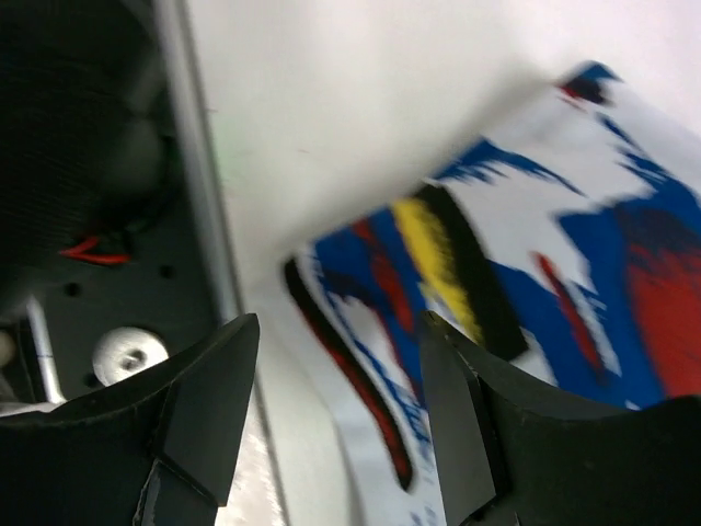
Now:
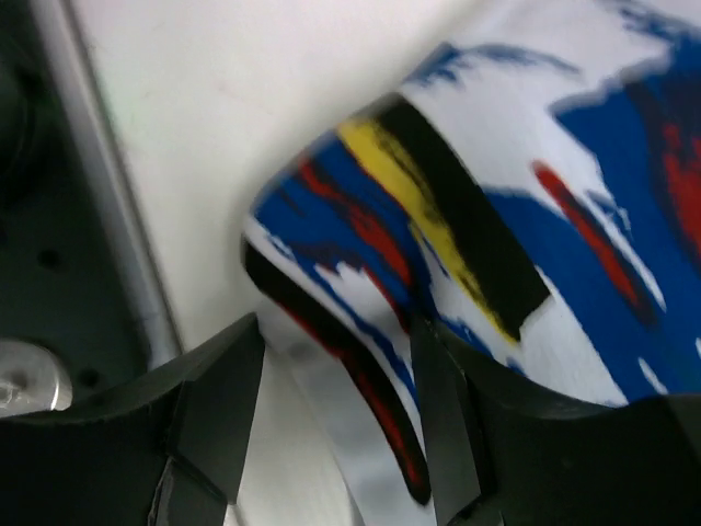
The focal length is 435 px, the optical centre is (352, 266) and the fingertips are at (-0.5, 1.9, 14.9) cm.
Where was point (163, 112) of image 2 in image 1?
[257, 167]
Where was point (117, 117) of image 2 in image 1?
[221, 168]
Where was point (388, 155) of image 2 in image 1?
[422, 224]
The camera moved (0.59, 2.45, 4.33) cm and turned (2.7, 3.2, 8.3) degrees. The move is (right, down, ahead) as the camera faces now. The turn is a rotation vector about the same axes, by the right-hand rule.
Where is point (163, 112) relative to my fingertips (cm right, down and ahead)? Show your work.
In image 1: (257, 167)
Lens distortion: small
Corrected for the turn = (257, 167) rotated by (-2.7, -3.2, -8.3) degrees = (220, 204)
Shift in y = 204 - 112 = 92 px
Pixels from centre = 204 - 266 = -62 px
Depth = (focal length · move down - pixels from centre · move ahead) / shift = (435 · 2.45 - (-62) · 4.33) / 92 = (1065.75 - (-268.46)) / 92 = 1334.21 / 92 = 14.5 cm
Right of the camera = (x - centre x) · depth / focal length = (163 - 352) · 14.5 / 435 = -6.3 cm
Down from the camera = (y - centre y) · depth / focal length = (112 - 266) · 14.5 / 435 = -5.1 cm
Offset = (right, down, depth) - fingertips = (-6.3, -5.1, 14.5) - (-0.5, 1.9, 14.9) = (-5.8, -7.0, -0.4) cm
Is that point where the fingertips would close? no
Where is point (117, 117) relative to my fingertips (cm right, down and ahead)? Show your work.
In image 1: (221, 168)
Lens distortion: small
Corrected for the turn = (221, 168) rotated by (-2.7, -3.2, -8.3) degrees = (184, 209)
Shift in y = 209 - 117 = 92 px
Pixels from centre = 209 - 266 = -57 px
Depth = (focal length · move down - pixels from centre · move ahead) / shift = (435 · 2.45 - (-57) · 4.33) / 92 = (1065.75 - (-246.81)) / 92 = 1312.56 / 92 = 14.3 cm
Right of the camera = (x - centre x) · depth / focal length = (117 - 352) · 14.3 / 435 = -7.7 cm
Down from the camera = (y - centre y) · depth / focal length = (117 - 266) · 14.3 / 435 = -4.9 cm
Offset = (right, down, depth) - fingertips = (-7.7, -4.9, 14.3) - (-0.5, 1.9, 14.9) = (-7.2, -6.8, -0.6) cm
Is that point where the fingertips would close? no
